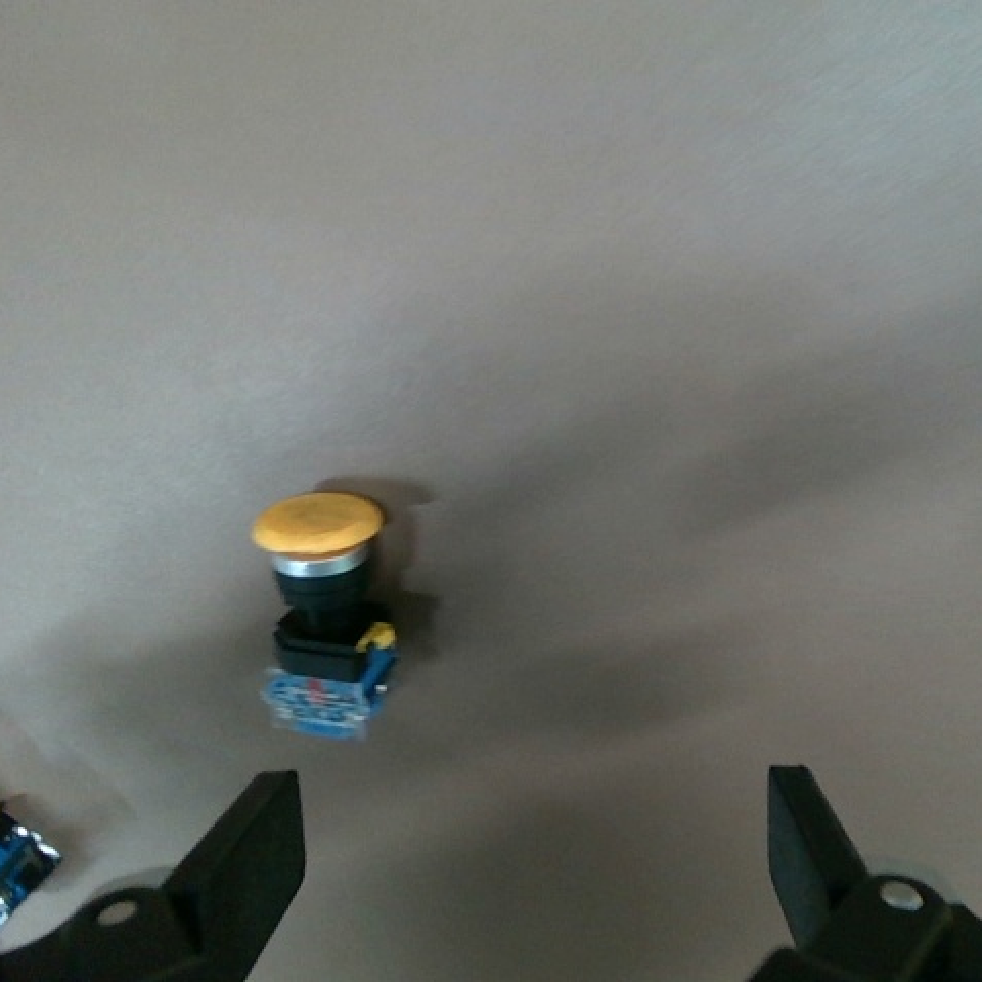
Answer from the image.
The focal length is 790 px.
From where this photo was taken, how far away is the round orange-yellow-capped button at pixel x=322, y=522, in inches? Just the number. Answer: 9.5
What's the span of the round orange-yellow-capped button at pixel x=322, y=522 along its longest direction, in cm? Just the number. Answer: 3.7
